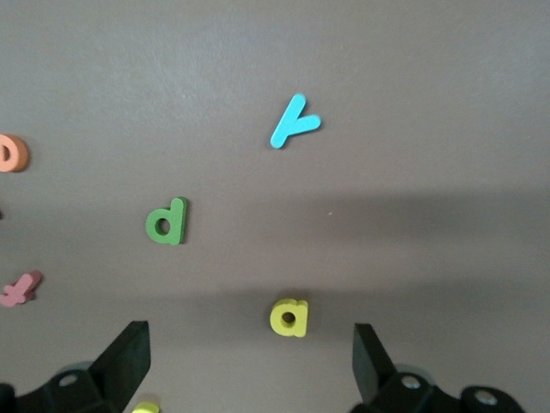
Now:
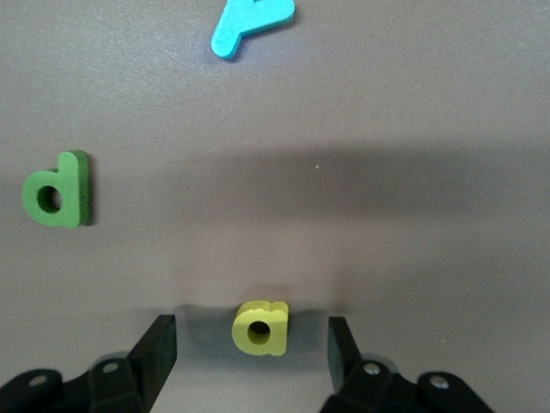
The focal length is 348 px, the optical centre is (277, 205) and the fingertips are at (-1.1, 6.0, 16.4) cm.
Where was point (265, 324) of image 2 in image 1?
[292, 314]
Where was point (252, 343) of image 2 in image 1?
[282, 327]
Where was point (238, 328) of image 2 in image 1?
[274, 316]
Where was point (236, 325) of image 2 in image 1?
[273, 314]
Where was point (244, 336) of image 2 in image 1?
[277, 321]
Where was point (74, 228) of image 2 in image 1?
[176, 245]
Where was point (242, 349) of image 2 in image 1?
[276, 331]
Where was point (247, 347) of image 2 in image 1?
[279, 329]
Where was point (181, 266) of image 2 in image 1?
[239, 272]
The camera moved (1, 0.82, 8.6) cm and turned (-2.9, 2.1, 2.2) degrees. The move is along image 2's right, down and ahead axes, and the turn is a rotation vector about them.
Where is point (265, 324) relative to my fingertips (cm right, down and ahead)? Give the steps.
In image 1: (292, 314)
Lens distortion: small
With the camera's turn undone = (292, 314) rotated by (2.9, -2.1, -2.2) degrees = (283, 294)
Parallax in y = 294 − 324 = -30 px
Pixels from centre = 294 − 205 = 89 px
Depth = (focal length × move down − pixels from centre × move ahead) ÷ parallax = (348 × 0.82 − 89 × 8.6) ÷ (-30) = (285.36 − 765.4) ÷ (-30) = -480.04 ÷ (-30) = 16.0 cm
Right of the camera = (x − centre x) × depth ÷ focal length = (265 − 277) × 16.0 ÷ 348 = -0.6 cm
Down from the camera = (y − centre y) × depth ÷ focal length = (324 − 205) × 16.0 ÷ 348 = 5.5 cm
From the fingertips = (right, down, depth) − fingertips = (-0.6, 5.5, 16.0) − (-1.1, 6.0, 16.4) = (0.5, -0.5, -0.4) cm
Between the fingers? yes
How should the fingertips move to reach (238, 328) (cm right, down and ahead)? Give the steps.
In image 1: (274, 316)
Lens distortion: small
With the camera's turn undone = (274, 316) rotated by (2.9, -2.1, -2.2) degrees = (265, 297)
Parallax in y = 297 − 328 = -31 px
Pixels from centre = 297 − 205 = 92 px
Depth = (focal length × move down − pixels from centre × move ahead) ÷ parallax = (348 × 0.82 − 92 × 8.6) ÷ (-31) = (285.36 − 791.2) ÷ (-31) = -505.84 ÷ (-31) = 16.3 cm
Right of the camera = (x − centre x) × depth ÷ focal length = (238 − 277) × 16.3 ÷ 348 = -1.8 cm
Down from the camera = (y − centre y) × depth ÷ focal length = (328 − 205) × 16.3 ÷ 348 = 5.8 cm
From the fingertips = (right, down, depth) − fingertips = (-1.8, 5.8, 16.3) − (-1.1, 6.0, 16.4) = (-0.7, -0.2, -0.1) cm
Between the fingers? yes
